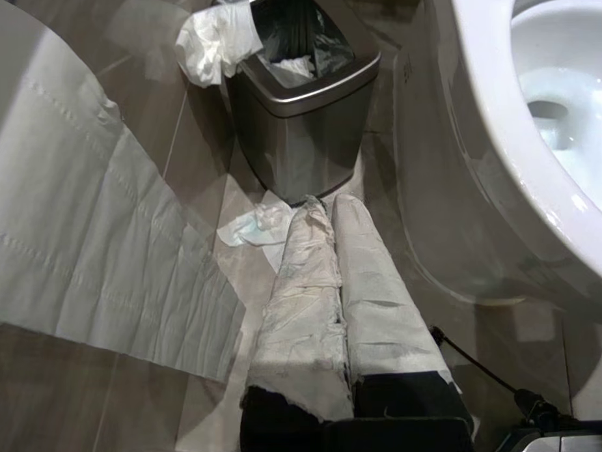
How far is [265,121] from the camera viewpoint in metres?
0.59

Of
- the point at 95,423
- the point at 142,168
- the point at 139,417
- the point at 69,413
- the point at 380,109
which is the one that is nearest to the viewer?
the point at 142,168

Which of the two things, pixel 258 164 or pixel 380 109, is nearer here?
pixel 258 164

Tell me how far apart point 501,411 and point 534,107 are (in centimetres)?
48.2

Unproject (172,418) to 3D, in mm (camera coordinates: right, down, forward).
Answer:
(-196, 292, 624)

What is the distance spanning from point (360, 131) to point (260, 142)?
0.16 metres

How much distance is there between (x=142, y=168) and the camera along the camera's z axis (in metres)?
0.23

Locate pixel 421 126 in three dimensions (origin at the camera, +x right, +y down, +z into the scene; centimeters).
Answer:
(20.1, -16.7, 71.6)

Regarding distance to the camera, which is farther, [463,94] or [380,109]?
[380,109]

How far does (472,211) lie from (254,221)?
39.0 cm

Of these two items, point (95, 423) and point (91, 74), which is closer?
point (91, 74)

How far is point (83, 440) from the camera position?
0.37 metres

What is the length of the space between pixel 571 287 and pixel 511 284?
0.29 meters

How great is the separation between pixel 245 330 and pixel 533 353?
49.9 cm

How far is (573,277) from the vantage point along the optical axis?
0.35 meters

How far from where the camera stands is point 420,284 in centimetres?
76.8

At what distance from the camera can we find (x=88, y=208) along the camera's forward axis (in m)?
0.18

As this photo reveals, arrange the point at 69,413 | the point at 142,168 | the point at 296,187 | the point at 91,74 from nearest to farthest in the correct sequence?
the point at 91,74 < the point at 142,168 < the point at 69,413 < the point at 296,187

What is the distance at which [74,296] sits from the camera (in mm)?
176

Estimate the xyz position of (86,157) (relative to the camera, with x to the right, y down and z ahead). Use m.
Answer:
(-0.092, -0.029, 0.177)

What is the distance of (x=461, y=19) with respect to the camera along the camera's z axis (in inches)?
16.64

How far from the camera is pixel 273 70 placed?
581mm

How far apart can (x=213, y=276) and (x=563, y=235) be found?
0.982ft
